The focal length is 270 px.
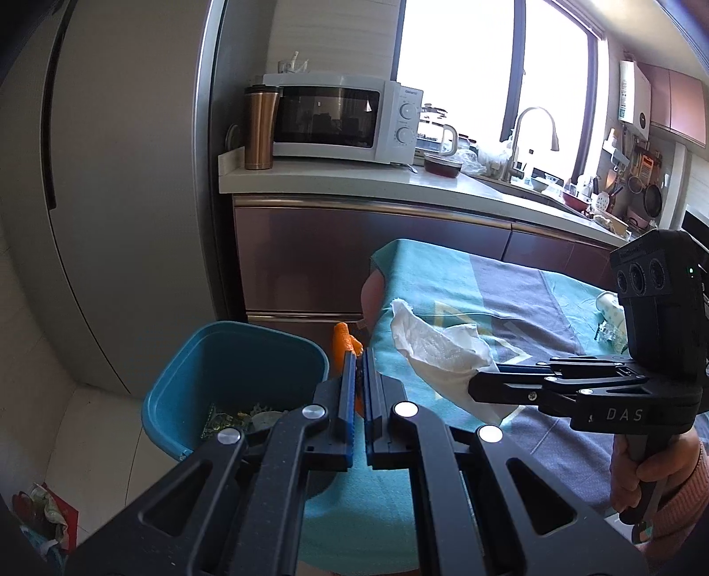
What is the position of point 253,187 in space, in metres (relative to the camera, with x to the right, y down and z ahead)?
(-0.219, -0.213, 0.528)

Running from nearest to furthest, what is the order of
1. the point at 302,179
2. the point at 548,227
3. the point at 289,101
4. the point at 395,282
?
the point at 395,282 → the point at 302,179 → the point at 289,101 → the point at 548,227

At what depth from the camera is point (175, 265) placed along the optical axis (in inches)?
19.56

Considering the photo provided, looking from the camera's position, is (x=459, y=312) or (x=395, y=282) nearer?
(x=459, y=312)

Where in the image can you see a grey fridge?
(111, 177)

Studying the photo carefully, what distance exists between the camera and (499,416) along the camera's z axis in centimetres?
14.2

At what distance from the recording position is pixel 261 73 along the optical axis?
0.70 m

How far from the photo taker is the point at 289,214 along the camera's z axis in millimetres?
576

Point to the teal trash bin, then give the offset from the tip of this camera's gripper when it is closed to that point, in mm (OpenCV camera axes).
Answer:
[186, 389], offset (-219, 98, 155)

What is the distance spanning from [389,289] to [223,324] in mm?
229

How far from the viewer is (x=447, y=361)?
148mm

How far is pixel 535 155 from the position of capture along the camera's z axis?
1084 millimetres

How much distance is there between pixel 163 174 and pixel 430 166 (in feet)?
2.46

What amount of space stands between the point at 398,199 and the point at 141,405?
1.16m

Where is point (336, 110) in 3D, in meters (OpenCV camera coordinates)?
(-0.054, -0.469, 0.617)

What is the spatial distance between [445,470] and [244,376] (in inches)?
14.87

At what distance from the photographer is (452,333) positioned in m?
0.15

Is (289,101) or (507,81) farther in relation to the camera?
(507,81)

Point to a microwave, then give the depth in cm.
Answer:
(336, 119), 63.2 cm

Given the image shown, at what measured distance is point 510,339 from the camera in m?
0.30

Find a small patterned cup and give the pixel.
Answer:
[609,307]
